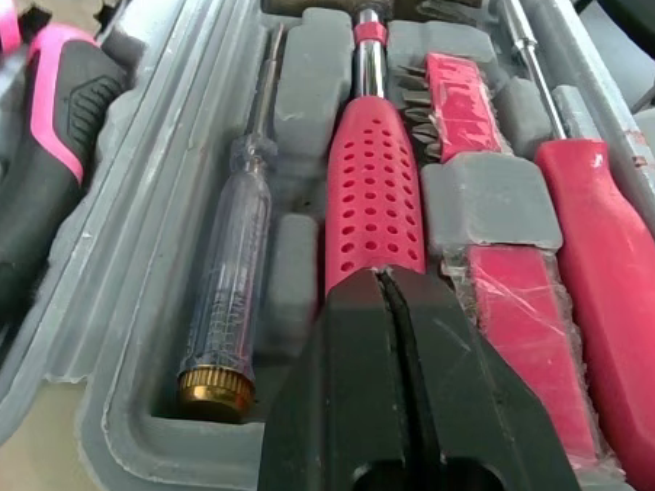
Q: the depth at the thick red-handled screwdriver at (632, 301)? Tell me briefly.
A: About 0.107 m.
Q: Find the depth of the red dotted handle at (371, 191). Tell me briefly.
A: Maybe 0.121 m.
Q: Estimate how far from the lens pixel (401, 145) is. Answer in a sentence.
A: Pixel (401, 145) sits about 0.134 m away.
